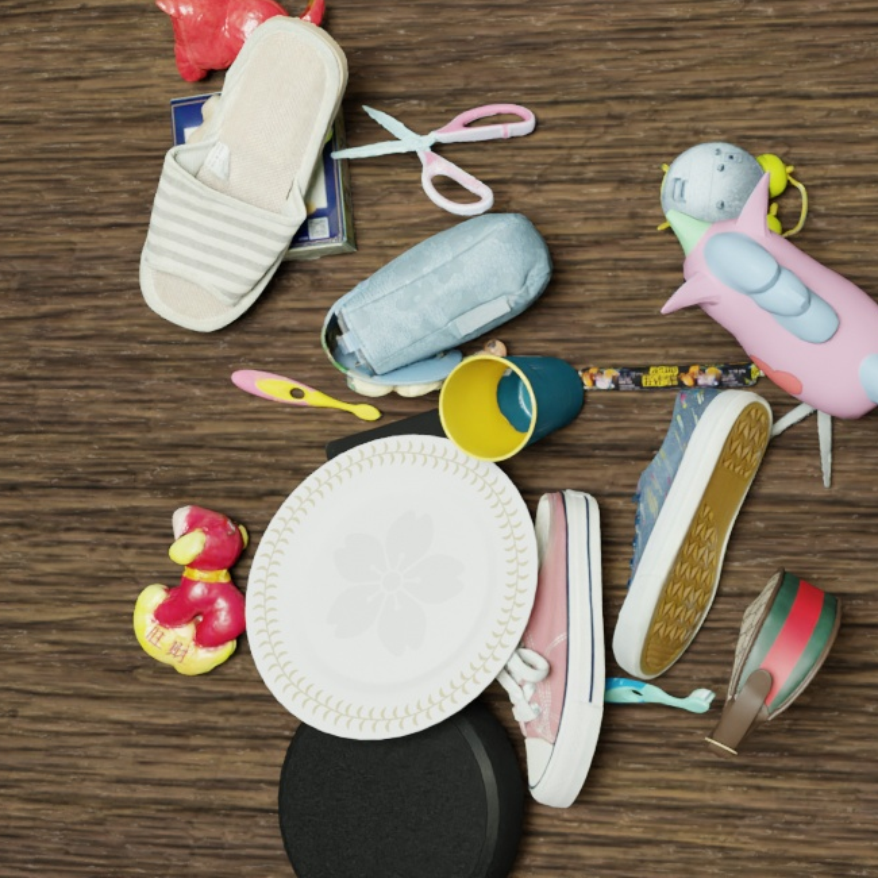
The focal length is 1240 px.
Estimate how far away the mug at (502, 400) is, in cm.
95.2
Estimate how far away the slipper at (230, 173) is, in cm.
97.4
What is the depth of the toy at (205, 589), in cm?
101.3
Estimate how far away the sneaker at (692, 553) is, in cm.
95.8
